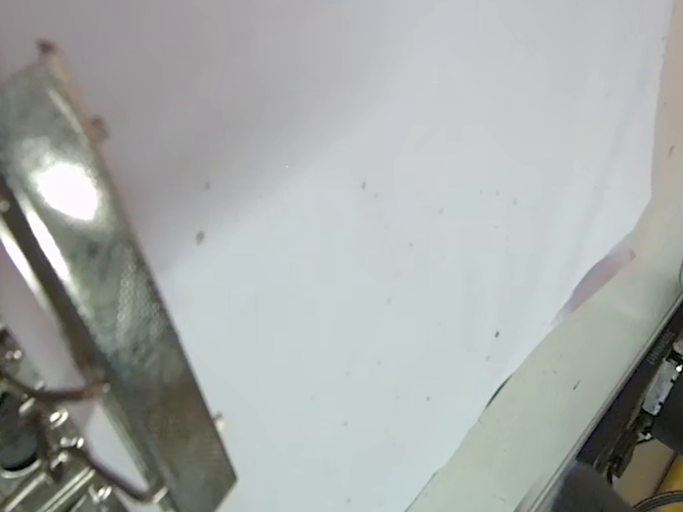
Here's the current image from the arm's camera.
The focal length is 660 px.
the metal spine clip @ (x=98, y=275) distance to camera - 6.7 cm.
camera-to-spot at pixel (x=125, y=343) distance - 7.4 cm.
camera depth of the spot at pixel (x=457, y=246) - 16.4 cm.
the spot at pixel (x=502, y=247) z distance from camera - 18.7 cm.
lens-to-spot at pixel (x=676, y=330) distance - 49.9 cm.
